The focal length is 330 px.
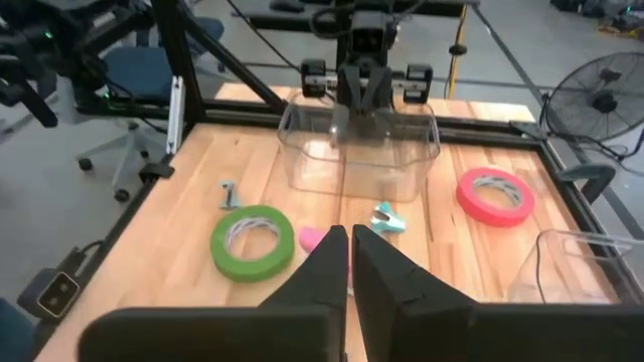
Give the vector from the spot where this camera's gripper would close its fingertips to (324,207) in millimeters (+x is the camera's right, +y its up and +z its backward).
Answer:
(-1, -22, -438)

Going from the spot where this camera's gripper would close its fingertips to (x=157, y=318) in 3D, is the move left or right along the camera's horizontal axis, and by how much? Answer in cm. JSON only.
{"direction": "left", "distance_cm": 2.8}

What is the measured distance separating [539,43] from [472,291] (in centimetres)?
384.6

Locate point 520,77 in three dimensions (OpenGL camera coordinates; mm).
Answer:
(1737, 905, -2774)

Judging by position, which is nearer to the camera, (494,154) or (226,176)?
(226,176)

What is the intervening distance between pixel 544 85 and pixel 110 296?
3245 mm

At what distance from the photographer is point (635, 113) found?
1.875 meters

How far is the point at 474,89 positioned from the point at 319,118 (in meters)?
2.381

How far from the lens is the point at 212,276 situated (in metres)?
0.454

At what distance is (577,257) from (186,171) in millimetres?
661

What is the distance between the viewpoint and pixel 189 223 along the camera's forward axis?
1.700 ft

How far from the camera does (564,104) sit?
1.945 metres

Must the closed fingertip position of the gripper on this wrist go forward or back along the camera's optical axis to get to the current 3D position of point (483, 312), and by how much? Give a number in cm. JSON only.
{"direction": "back", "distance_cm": 7.4}

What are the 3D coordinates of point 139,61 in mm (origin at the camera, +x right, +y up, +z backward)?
(-861, 584, -1553)

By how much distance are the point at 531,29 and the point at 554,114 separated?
7.259 ft

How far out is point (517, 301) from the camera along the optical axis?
435 millimetres

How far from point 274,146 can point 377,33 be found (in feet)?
1.031

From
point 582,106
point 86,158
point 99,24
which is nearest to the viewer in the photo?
point 99,24

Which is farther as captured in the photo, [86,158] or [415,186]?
[86,158]

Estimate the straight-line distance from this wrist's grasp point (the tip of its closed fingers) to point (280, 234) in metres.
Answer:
0.380

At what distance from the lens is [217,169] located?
0.610 metres

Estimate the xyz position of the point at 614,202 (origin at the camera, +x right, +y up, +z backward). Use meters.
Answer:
(1.609, -0.106, -1.753)

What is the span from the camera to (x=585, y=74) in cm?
182.7

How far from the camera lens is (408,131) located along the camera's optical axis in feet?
2.209

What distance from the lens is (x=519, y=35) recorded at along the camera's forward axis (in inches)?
135.48

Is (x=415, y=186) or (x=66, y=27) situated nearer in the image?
(x=415, y=186)

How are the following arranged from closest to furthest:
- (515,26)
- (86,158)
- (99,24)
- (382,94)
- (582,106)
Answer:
(382,94) < (99,24) < (86,158) < (582,106) < (515,26)
